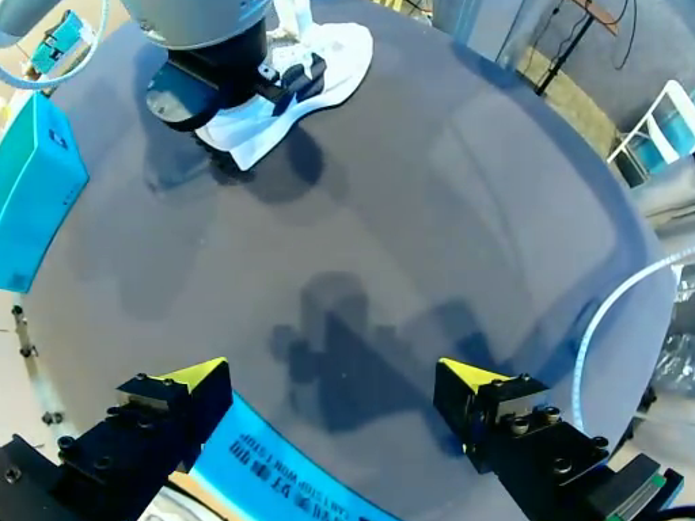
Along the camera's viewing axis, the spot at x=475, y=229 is 31.4 centimetres out.
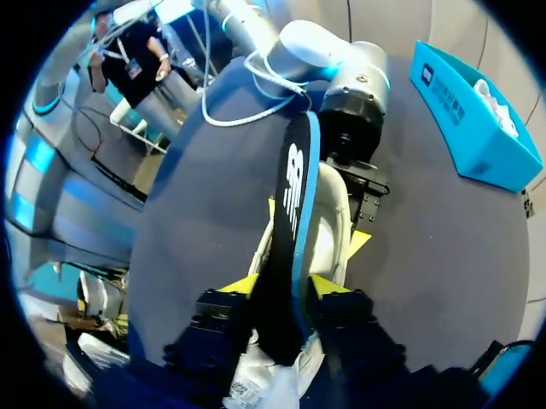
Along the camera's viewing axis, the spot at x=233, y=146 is 31.8 centimetres out.
